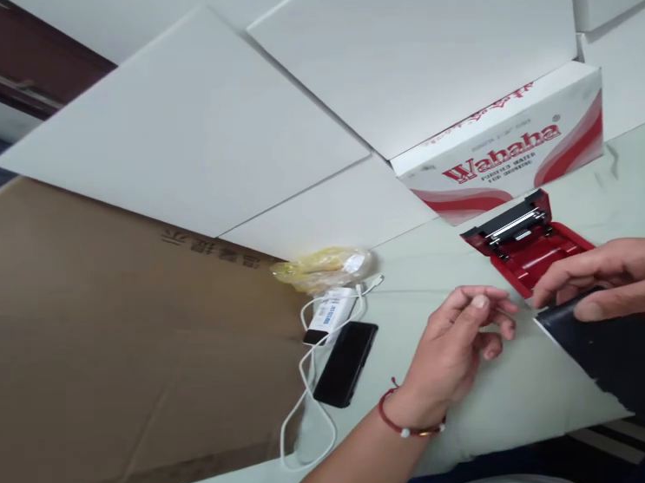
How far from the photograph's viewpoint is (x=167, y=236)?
59.6 cm

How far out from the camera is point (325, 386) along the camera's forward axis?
20.19 inches

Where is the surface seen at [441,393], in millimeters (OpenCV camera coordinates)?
(84, 160, 198)

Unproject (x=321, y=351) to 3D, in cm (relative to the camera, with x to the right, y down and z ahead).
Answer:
(-0.4, 27.9, 58.3)

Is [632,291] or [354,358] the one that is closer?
[632,291]

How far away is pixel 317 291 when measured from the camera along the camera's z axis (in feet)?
2.073

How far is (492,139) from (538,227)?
7.27 inches

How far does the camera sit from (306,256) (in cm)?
66.9

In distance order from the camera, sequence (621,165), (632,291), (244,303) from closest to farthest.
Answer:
1. (632,291)
2. (621,165)
3. (244,303)

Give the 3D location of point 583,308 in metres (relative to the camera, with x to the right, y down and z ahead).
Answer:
(0.143, 0.053, 0.114)

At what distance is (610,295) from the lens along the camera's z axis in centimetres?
10.7

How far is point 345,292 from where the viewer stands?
0.598m

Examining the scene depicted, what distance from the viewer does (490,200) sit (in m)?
0.433

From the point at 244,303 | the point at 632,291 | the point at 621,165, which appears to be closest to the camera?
the point at 632,291

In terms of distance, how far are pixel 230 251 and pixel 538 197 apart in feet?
1.848

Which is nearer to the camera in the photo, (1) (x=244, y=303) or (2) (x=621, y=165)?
(2) (x=621, y=165)

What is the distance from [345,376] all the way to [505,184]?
51.3cm

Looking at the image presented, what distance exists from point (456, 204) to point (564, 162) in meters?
0.216

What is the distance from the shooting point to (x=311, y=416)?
0.515 meters

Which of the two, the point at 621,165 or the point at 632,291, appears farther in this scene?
the point at 621,165

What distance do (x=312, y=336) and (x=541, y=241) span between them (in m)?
0.492

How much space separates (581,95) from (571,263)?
0.362 m

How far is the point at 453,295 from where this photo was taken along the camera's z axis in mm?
237
